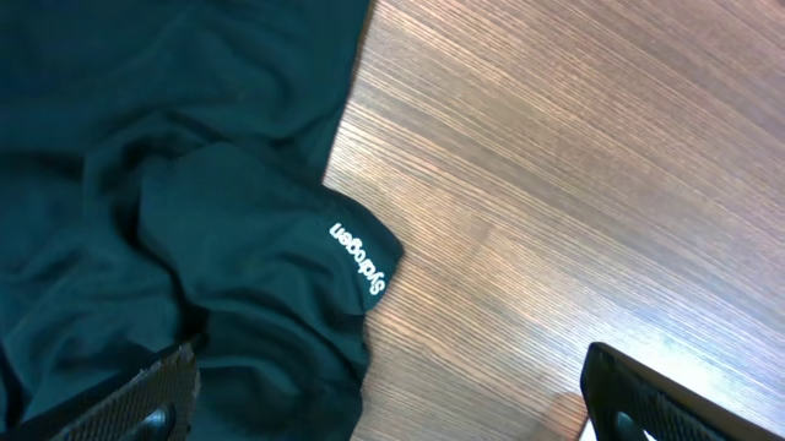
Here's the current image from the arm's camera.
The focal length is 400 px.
To be level with the black garment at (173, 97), the gripper must still advance 17 cm.
Aligning the TCP with the black garment requires a shift to the left.
In the wrist camera frame, the gripper points at the black garment by going up.
